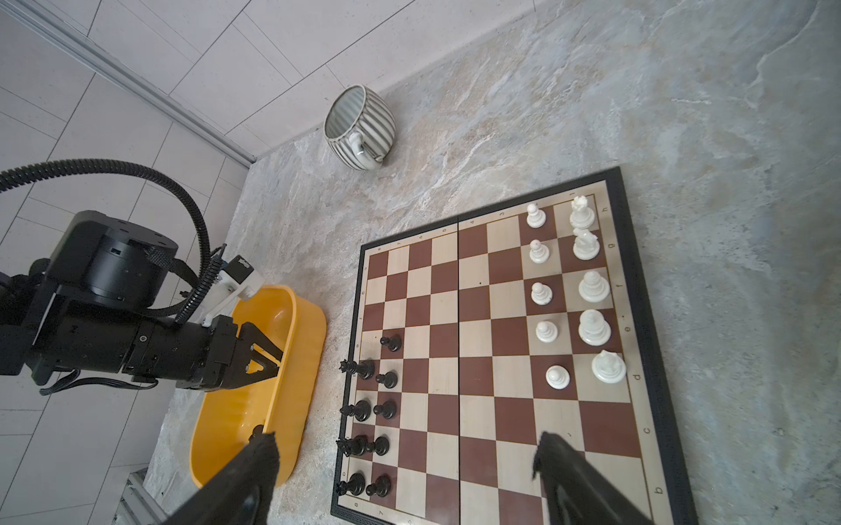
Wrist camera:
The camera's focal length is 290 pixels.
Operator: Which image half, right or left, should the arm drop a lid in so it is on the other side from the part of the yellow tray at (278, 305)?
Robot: right
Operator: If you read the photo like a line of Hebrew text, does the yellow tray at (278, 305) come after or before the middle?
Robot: after
